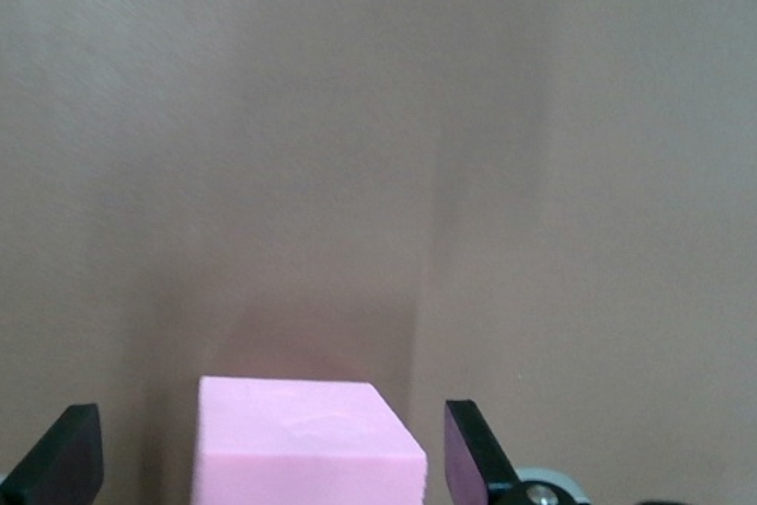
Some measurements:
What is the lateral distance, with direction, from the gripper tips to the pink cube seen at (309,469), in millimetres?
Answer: right 10 millimetres
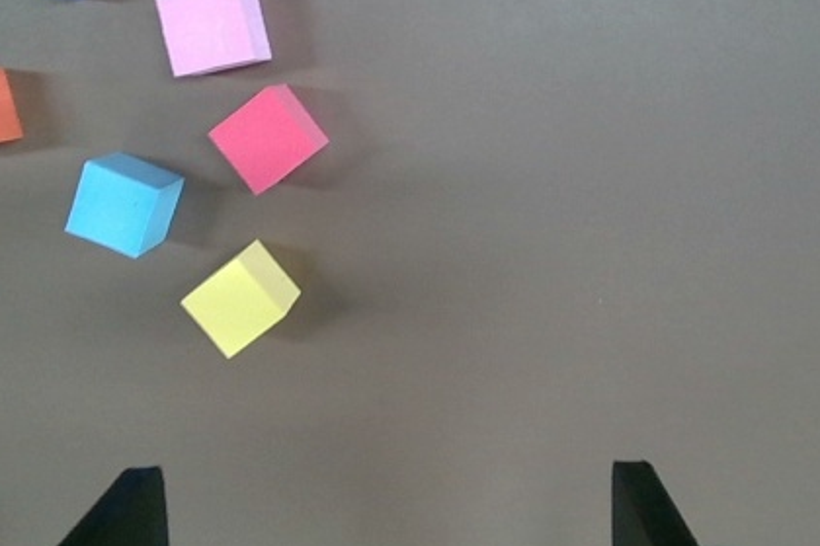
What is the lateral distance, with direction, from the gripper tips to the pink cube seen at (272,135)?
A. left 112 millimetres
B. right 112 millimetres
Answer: A
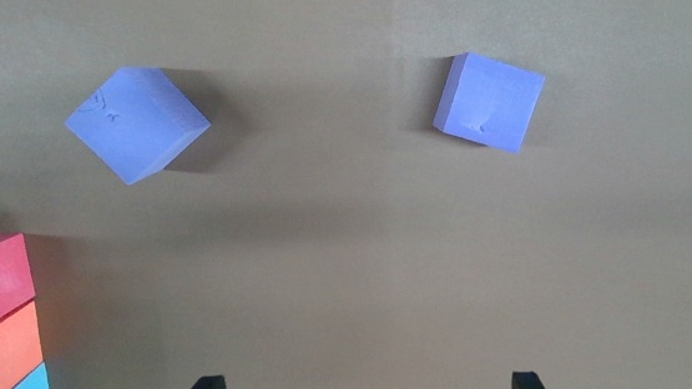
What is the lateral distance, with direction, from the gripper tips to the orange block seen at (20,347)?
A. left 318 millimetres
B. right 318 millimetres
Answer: A
